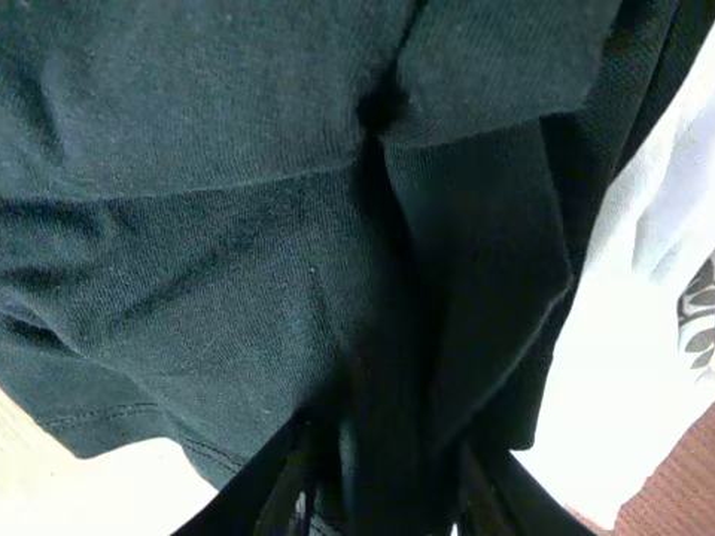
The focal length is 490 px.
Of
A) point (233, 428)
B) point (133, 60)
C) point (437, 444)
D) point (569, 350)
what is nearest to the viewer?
point (133, 60)

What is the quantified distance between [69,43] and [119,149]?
0.57 inches

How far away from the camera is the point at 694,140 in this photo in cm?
12.0

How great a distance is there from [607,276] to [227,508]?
0.11 meters

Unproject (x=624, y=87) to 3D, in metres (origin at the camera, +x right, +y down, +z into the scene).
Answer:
(0.046, -0.031, 0.081)

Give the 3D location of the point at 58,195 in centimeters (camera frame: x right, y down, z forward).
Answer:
(-4.9, -1.2, 8.1)

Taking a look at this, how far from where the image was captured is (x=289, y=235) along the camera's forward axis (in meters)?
0.08

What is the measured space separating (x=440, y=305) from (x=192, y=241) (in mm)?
44

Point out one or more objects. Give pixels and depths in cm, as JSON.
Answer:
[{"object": "white-grey patterned garment", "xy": [705, 316], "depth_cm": 12.8}, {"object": "black T-shirt", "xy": [194, 224], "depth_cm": 8.4}]

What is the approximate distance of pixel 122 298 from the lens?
9.0cm

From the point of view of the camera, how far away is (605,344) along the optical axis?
130 mm

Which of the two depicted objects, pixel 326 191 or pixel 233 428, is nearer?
pixel 326 191

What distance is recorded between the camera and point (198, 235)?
85 millimetres

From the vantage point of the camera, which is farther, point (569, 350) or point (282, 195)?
point (569, 350)

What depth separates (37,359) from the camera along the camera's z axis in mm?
125

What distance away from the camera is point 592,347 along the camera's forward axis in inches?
5.12

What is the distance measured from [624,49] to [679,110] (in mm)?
49

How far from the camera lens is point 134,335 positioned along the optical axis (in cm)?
9.3
